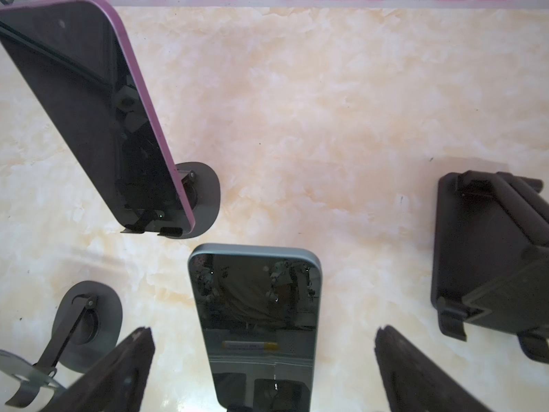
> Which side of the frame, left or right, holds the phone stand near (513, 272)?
right
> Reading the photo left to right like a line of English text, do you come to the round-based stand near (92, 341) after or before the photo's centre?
before
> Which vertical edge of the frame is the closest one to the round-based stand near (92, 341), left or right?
left
